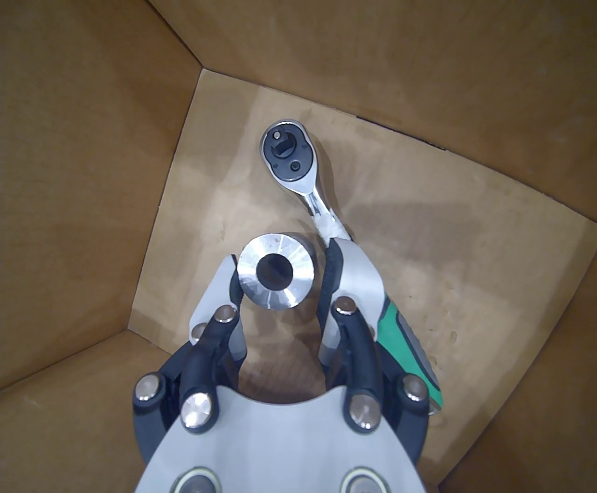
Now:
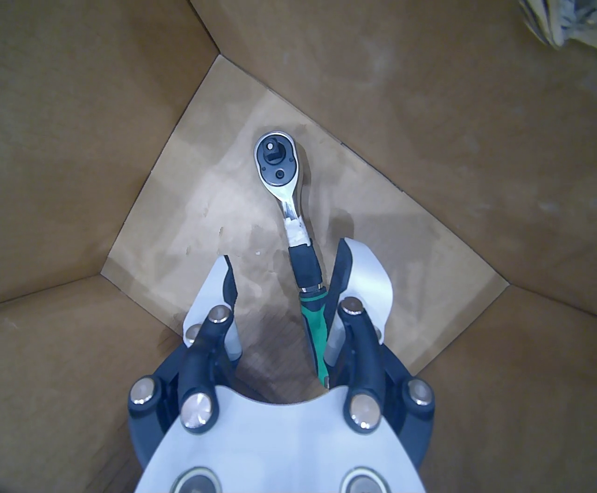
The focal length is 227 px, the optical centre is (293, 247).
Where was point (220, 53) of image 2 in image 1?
[203, 67]
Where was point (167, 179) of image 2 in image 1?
[176, 209]
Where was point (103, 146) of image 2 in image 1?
[100, 185]
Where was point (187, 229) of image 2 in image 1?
[208, 259]
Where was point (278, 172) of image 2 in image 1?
[292, 165]
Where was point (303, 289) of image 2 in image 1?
hidden
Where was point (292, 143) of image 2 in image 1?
[301, 128]
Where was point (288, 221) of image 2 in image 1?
[317, 218]
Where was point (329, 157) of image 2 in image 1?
[345, 136]
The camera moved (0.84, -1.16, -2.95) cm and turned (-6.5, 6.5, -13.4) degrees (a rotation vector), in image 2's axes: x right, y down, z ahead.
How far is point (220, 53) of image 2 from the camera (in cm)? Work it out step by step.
Match in image 1: (203, 67)
Lens distortion: too large to triangulate
Depth by eye ≈ 16.0 cm
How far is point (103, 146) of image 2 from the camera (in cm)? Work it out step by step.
Match in image 1: (100, 185)
Lens distortion: too large to triangulate
Depth by eye ≈ 13.8 cm
